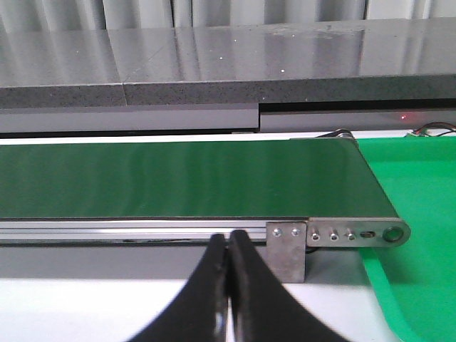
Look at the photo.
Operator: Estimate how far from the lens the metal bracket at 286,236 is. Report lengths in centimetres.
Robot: 29.7cm
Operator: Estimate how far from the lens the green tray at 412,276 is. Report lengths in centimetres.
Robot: 31.8cm
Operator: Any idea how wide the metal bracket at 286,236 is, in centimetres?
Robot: 3.3cm
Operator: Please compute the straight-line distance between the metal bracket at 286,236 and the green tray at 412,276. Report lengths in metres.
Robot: 0.125m
